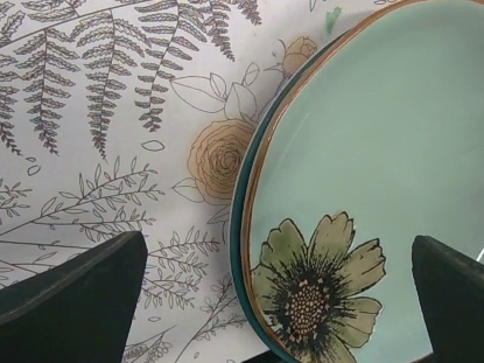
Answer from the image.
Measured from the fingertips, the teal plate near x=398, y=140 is 11 centimeters away.
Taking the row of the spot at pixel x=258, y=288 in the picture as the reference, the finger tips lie above it.
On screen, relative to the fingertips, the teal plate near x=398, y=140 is higher.
